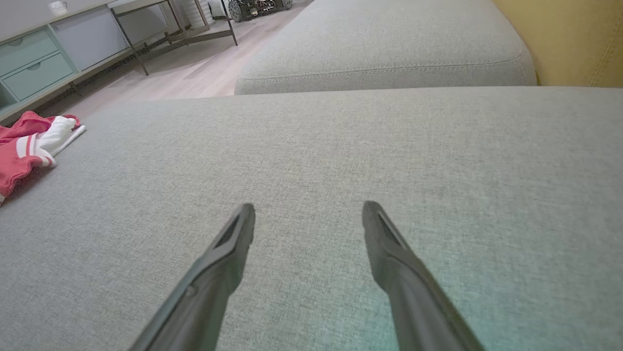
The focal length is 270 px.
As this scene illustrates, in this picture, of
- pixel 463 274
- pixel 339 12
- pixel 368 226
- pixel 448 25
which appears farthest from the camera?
pixel 339 12

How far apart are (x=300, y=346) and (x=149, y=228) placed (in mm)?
142

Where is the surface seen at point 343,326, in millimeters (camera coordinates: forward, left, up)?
(119, -14, -69)

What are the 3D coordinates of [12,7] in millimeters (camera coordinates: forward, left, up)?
(1687, 2031, 1148)

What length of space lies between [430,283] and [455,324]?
1.3 centimetres

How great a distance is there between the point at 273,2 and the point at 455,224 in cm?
341.2

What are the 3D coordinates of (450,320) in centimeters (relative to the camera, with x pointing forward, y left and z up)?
(6.1, -3.3, -3.4)

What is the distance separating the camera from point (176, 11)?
2.598 meters

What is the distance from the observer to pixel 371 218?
0.097 m

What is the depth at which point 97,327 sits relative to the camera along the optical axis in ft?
0.465

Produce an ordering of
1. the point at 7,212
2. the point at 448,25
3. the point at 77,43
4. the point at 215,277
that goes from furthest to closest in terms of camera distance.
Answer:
the point at 77,43 > the point at 448,25 > the point at 7,212 > the point at 215,277

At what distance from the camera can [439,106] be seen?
0.254 m

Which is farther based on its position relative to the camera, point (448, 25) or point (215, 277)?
point (448, 25)

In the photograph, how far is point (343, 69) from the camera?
1.596ft

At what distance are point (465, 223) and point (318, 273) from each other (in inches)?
3.36

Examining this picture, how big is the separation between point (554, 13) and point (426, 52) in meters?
0.199

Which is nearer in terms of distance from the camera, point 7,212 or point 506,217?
point 506,217

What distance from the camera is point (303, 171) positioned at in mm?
205

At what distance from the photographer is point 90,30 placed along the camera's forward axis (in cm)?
190.6

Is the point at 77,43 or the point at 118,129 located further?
the point at 77,43

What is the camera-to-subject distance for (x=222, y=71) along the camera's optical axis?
1753 millimetres

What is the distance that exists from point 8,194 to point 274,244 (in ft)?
1.052

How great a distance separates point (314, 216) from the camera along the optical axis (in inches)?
6.64
